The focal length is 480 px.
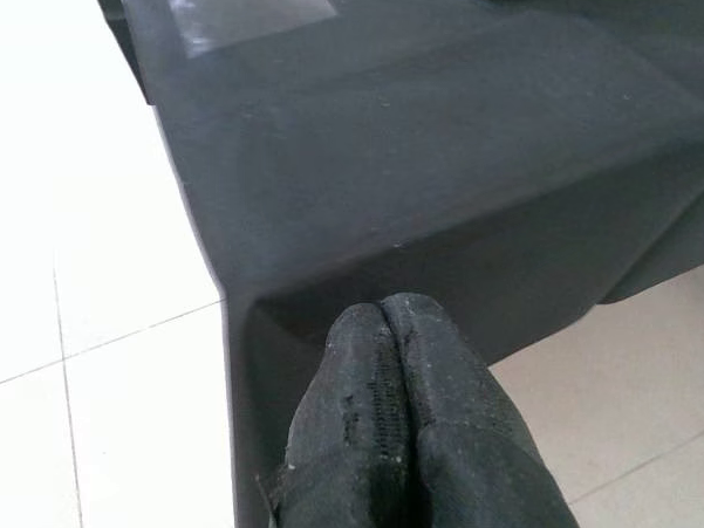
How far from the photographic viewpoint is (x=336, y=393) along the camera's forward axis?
0.061 m

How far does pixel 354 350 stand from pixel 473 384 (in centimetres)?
1.7

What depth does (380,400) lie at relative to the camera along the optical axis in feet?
0.198

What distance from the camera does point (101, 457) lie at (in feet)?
2.236

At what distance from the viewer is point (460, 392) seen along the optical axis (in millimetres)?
59

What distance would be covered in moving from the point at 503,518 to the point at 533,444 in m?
0.012

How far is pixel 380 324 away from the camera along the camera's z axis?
0.075 m

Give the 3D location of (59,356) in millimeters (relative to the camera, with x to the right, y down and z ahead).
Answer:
(-465, 148, 762)

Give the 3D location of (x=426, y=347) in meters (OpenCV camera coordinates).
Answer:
(0.010, 0.012, 0.067)

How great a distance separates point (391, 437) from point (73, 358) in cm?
84.4

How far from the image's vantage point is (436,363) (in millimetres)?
64

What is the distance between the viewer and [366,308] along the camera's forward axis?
0.269 ft

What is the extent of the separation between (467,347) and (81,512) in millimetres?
768

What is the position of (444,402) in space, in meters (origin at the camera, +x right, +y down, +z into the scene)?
(0.011, 0.017, 0.059)

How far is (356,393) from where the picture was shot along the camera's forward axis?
6.0cm

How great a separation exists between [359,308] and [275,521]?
0.126 ft

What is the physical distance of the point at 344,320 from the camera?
80mm
